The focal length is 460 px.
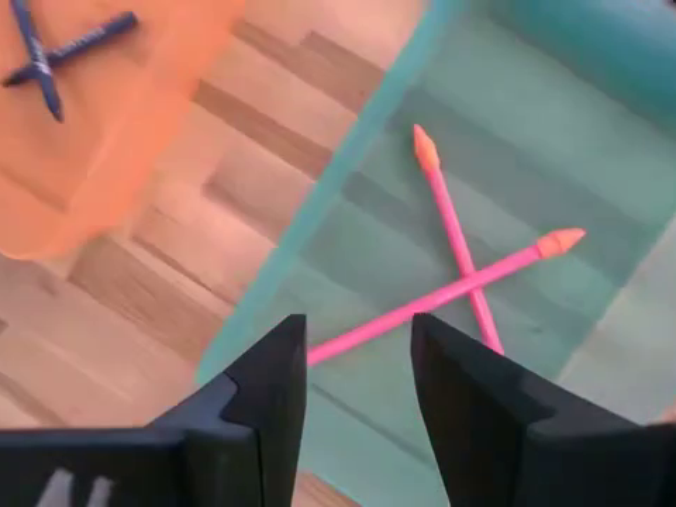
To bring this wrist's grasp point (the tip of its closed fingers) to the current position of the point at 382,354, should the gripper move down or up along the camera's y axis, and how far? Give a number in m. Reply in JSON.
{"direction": "down", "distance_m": 0.042}

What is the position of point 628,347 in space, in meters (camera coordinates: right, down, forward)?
(0.171, 0.055, 0.274)

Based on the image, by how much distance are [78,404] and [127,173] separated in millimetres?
149

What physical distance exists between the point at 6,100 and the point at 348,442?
0.295 metres

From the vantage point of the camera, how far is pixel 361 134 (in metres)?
0.266

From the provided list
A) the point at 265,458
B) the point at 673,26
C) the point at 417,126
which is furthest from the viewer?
the point at 417,126

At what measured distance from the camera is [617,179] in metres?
0.266

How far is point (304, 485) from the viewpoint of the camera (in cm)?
28.3

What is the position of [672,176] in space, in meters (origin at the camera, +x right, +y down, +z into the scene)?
(0.190, -0.044, 0.265)

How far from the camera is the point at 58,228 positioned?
273 mm

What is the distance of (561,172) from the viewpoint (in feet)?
0.872

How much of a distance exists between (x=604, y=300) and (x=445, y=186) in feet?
0.378

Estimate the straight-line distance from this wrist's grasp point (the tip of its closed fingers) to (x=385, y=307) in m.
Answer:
0.167

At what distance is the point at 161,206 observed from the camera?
272mm

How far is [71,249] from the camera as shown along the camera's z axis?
27.4 centimetres

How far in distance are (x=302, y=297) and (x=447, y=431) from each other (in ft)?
0.640

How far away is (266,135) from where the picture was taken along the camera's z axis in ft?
0.878

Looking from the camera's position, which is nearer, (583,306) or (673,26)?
(673,26)

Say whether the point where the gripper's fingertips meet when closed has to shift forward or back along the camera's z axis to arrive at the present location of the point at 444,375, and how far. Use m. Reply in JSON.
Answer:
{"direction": "back", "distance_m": 0.025}

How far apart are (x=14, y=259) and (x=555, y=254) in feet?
1.075

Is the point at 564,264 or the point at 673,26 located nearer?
the point at 673,26

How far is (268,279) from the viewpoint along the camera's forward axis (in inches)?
10.79

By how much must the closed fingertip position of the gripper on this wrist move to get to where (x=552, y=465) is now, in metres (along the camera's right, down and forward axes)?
(0.019, 0.006, -0.055)

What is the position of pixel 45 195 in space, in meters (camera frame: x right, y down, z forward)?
(-0.179, -0.036, 0.272)

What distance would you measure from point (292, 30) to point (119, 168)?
0.131 metres

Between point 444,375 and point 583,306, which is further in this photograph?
point 583,306

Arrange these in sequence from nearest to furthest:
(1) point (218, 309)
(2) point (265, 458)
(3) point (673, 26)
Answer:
(2) point (265, 458) < (3) point (673, 26) < (1) point (218, 309)
